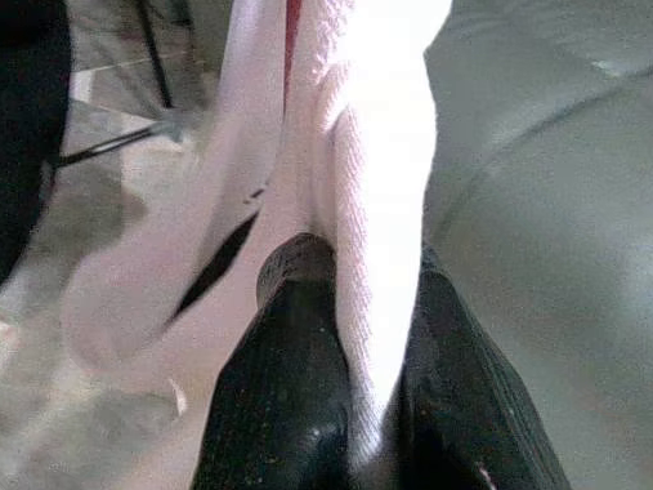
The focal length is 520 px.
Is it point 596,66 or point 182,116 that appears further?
point 182,116

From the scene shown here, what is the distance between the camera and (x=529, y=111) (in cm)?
47.1

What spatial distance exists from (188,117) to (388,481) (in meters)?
1.018

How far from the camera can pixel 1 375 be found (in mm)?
708

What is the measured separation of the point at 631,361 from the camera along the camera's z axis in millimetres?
421

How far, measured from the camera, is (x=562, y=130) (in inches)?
17.91

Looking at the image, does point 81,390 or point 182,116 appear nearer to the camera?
point 81,390

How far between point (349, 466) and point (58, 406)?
0.753 meters

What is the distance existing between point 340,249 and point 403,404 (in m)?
0.019

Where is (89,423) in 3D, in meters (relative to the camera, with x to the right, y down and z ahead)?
(-0.313, 0.235, 0.686)

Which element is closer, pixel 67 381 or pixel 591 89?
pixel 591 89

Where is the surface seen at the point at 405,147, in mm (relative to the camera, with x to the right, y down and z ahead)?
(9, -12, 62)

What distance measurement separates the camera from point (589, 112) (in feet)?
1.548

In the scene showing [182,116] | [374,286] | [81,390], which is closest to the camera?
[374,286]

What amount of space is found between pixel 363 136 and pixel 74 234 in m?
0.883

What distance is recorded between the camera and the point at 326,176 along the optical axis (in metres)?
0.071

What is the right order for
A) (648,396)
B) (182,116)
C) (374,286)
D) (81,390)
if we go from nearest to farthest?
1. (374,286)
2. (648,396)
3. (81,390)
4. (182,116)

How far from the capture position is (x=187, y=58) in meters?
1.118

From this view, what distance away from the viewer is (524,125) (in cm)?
46.0

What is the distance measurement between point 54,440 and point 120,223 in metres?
0.344

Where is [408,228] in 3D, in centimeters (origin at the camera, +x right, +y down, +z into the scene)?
(1.0, -0.2, 6.3)

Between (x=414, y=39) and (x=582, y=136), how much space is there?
0.441m

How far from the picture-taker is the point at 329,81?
68 mm
